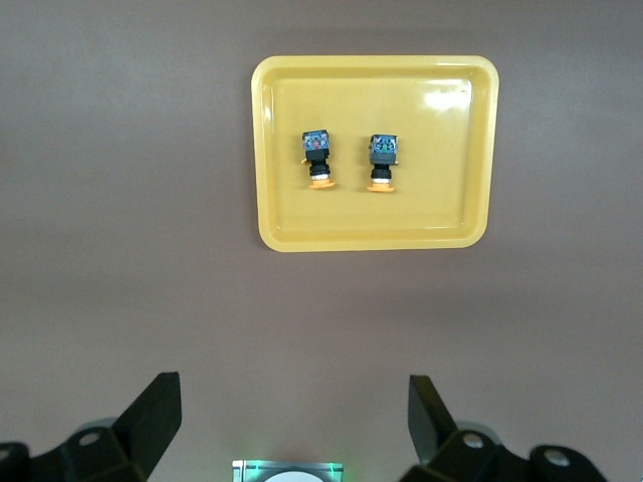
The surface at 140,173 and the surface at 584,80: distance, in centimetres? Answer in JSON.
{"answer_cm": 65.1}
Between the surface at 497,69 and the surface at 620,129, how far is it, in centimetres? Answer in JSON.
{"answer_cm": 21.0}
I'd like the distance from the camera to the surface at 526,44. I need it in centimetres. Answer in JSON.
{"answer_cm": 53.8}
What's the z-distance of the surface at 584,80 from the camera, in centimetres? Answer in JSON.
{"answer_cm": 55.3}
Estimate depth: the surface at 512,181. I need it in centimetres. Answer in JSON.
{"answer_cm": 58.3}
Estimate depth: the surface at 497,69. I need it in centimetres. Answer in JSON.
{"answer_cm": 54.5}
